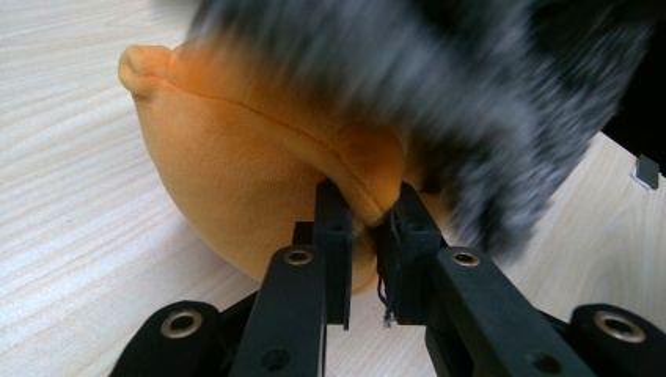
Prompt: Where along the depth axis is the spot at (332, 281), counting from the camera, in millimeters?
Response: 80mm.

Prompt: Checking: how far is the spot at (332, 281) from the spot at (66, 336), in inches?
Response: 5.1in.

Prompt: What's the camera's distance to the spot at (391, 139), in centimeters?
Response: 9.2cm.

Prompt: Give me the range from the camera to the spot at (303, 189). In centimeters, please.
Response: 10.4cm.

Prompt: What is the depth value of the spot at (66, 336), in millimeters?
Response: 138mm.

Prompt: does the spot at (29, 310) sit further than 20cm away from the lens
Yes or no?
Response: No.

